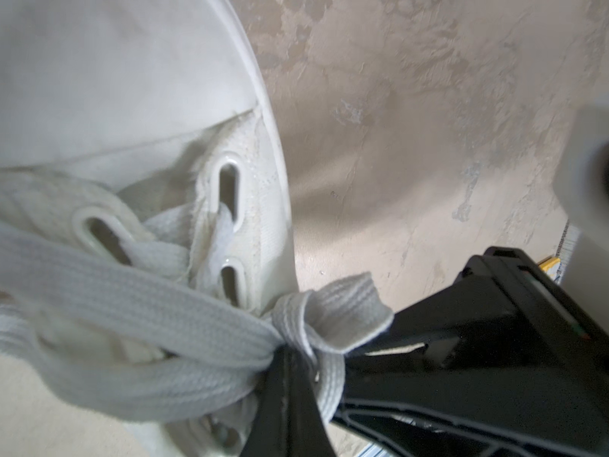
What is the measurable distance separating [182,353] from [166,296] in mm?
16

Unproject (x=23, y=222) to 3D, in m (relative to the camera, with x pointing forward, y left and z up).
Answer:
(0.058, 0.069, 0.001)

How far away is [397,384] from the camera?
0.294ft

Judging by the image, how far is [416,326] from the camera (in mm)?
103

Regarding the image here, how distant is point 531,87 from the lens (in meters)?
0.26

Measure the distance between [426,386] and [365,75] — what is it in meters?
0.15

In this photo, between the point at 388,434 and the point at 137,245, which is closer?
the point at 137,245

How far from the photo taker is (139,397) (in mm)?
70

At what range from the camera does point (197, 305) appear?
7.1 cm

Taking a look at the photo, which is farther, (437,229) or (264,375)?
(437,229)

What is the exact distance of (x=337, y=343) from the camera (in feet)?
0.29

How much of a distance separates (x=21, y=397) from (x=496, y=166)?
0.38 m

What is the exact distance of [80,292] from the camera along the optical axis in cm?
6.2

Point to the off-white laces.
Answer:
(136, 301)

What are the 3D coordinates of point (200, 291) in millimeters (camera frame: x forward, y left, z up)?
(74, 31, -17)

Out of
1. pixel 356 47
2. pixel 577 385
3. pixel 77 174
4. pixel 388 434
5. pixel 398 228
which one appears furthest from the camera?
pixel 398 228

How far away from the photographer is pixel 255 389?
3.28 inches

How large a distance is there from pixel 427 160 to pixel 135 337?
0.705 feet
